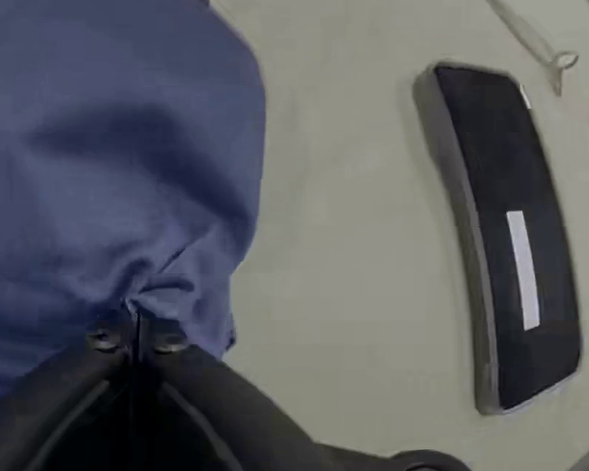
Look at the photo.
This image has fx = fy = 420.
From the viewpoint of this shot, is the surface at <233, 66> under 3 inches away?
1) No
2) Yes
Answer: 1)
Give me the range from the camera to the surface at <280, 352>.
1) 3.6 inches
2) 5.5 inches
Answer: 2)
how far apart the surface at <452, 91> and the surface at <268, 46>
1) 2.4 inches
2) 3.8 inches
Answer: 2)
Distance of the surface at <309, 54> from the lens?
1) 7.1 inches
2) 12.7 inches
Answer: 1)
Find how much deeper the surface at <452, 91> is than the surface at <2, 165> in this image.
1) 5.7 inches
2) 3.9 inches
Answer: 2)
